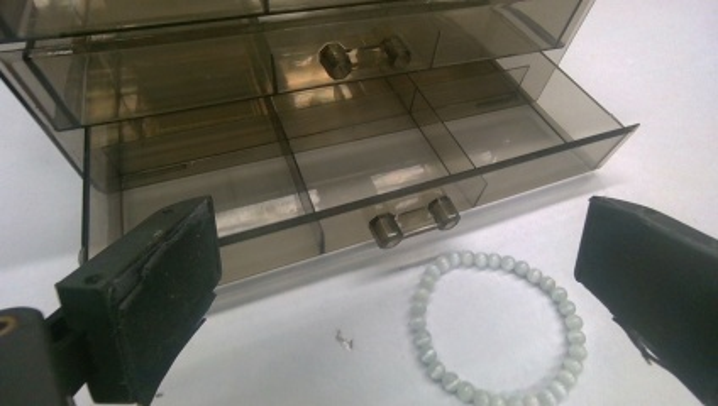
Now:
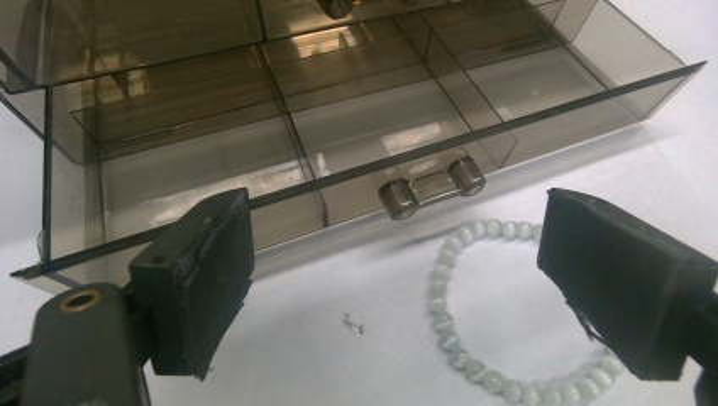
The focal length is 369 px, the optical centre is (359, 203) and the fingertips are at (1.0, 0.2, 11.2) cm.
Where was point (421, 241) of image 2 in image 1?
[404, 269]
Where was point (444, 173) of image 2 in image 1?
[425, 209]
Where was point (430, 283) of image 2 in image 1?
[412, 304]
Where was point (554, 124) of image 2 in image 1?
[519, 170]
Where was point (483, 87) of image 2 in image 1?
[459, 137]
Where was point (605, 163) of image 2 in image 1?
[564, 204]
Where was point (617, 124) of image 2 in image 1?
[573, 171]
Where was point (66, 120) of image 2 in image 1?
[97, 155]
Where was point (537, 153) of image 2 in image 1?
[505, 194]
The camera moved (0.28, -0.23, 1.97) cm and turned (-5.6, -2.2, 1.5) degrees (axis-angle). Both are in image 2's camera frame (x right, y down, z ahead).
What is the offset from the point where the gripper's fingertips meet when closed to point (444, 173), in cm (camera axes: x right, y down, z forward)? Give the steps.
Same point in image 1: (425, 209)
Lens distortion: small
Without the rotation = (425, 209) rotated by (5.6, 2.2, -1.5) degrees = (440, 171)
Shift in x = 440 - 444 = -4 px, too small to triangulate
Depth by eye ≈ 12.1 cm
Right of the camera = (x - centre x) · depth / focal length = (444 - 359) · 12.1 / 369 = 2.8 cm
Down from the camera = (y - centre y) · depth / focal length = (173 - 203) · 12.1 / 369 = -1.0 cm
Offset = (right, down, depth) - fingertips = (2.8, -1.0, 12.1) - (1.0, 0.2, 11.2) = (1.8, -1.2, 0.9) cm
Between the fingers? maybe
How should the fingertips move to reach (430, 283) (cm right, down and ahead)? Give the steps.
Same point in image 1: (412, 304)
Lens distortion: small
Without the rotation = (412, 304) rotated by (5.6, 2.2, -1.5) degrees = (427, 265)
Shift in y = 265 - 283 = -18 px
Pixels from centre = 265 - 203 = 62 px
Depth = (focal length · move down - pixels from centre · move ahead) / shift = (369 · (-0.23) - 62 · 1.97) / (-18) = (-84.87 - 122.14) / (-18) = -207.01 / (-18) = 11.5 cm
Right of the camera = (x - centre x) · depth / focal length = (430 - 359) · 11.5 / 369 = 2.2 cm
Down from the camera = (y - centre y) · depth / focal length = (283 - 203) · 11.5 / 369 = 2.5 cm
Offset = (right, down, depth) - fingertips = (2.2, 2.5, 11.5) - (1.0, 0.2, 11.2) = (1.2, 2.3, 0.3) cm
Between the fingers? no
